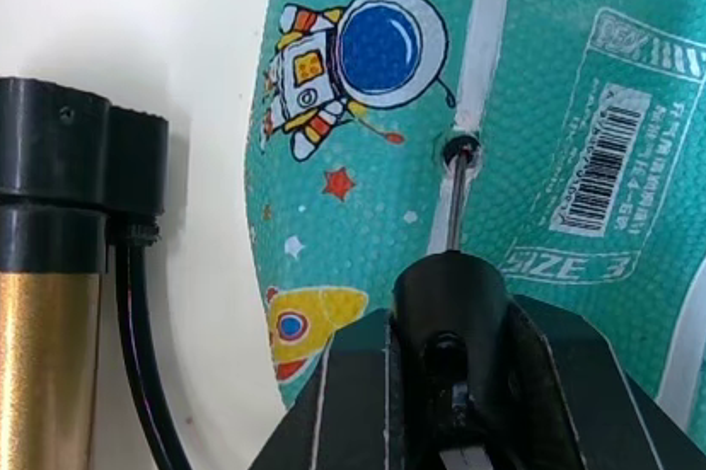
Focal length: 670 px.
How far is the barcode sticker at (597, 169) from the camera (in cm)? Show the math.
Real span ≈ 2.8 cm
Opposite edges: (575, 234), (625, 89)
Span in the image = √((625 - 575)² + (234 - 89)²) = 153 px
Depth = focal length × real span / span in the image = 670 × 2.8 / 153 = 12.3 cm
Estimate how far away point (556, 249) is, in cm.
12.3
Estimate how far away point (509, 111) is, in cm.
11.5
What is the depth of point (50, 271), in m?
0.132
